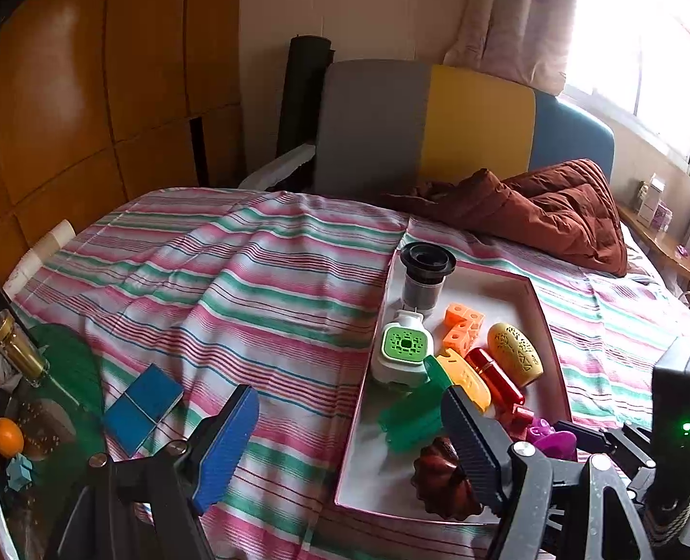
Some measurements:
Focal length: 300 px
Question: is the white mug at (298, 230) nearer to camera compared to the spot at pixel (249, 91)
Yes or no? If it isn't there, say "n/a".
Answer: n/a

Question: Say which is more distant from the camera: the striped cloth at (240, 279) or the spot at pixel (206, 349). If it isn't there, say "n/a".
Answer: striped cloth at (240, 279)

